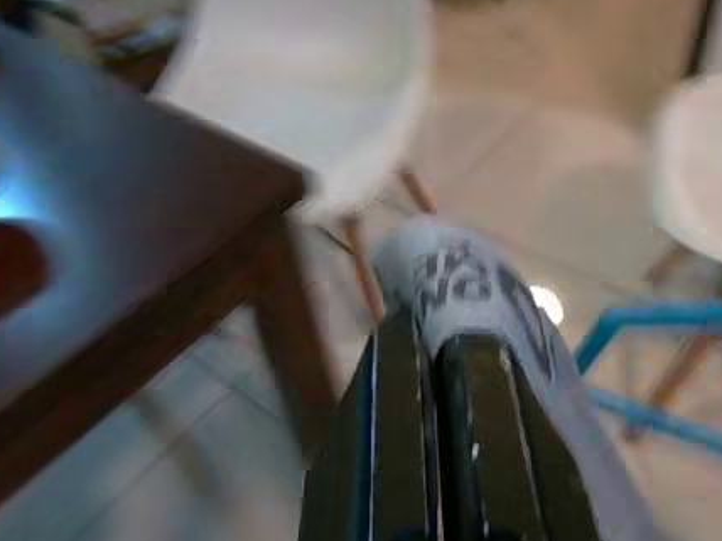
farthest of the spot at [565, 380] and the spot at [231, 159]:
the spot at [231, 159]
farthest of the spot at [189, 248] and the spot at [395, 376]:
the spot at [189, 248]
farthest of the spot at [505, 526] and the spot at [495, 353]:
the spot at [495, 353]
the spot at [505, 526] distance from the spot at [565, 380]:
4.9 centimeters
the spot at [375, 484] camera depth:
7.2 centimeters
